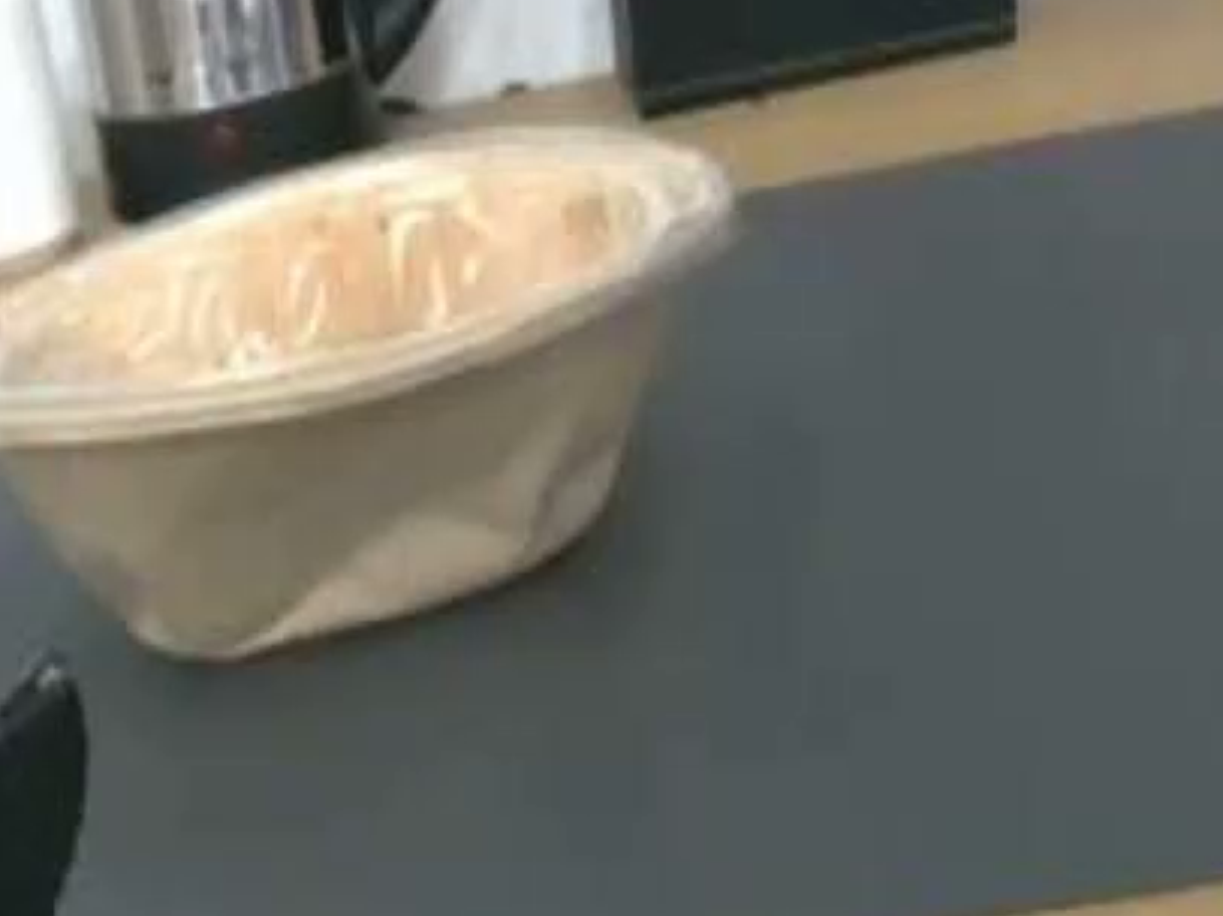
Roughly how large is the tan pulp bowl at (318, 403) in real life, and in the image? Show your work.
Actual size ≈ 15.3 cm
Edge pixels: (22, 502), (671, 285)
Size in pixels = √((671 − 22)² + (502 − 285)²) = 684 px
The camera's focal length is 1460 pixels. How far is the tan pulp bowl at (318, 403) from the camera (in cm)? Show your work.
Depth = focal length × actual size / size in pixels = 1460 × 15.3 / 684 = 32.7 cm
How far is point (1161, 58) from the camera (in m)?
0.657
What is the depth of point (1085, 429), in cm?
38.6
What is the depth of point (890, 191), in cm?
57.4
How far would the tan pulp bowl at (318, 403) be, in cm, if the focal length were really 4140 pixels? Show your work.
Depth = focal length × actual size / size in pixels = 4140 × 15.3 / 684 = 92.6 cm
